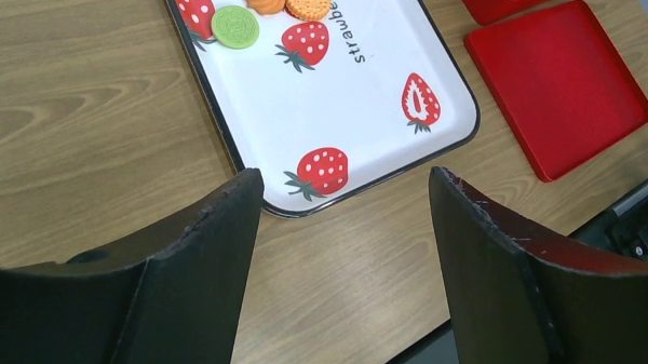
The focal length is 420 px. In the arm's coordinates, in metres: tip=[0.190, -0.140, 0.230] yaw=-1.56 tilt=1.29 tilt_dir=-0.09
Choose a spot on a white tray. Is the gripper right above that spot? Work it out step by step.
White tray: pixel (367, 119)
Spot straight below the gripper: (254, 246)
Offset right in the picture: about 0.100 m
Offset up in the picture: about 0.127 m
Picture right, in the arm's axes = (cos(yaw), sin(yaw)) = (cos(-1.56), sin(-1.56)) = (0.011, -1.000)
Picture up, in the arm's axes = (-sin(yaw), cos(yaw)) = (1.000, 0.011)
Move = offset right * picture right + offset up * picture up = 0.100 * (0.011, -1.000) + 0.127 * (1.000, 0.011) = (0.128, -0.099) m
Goal = tip + move = (0.190, -0.140) + (0.128, -0.099) = (0.318, -0.239) m
Distance to move = sqrt(0.128^2 + (-0.099)^2) = 0.162 m
Lined up (within 0.02 m)? 0.162 >= 0.02, so no
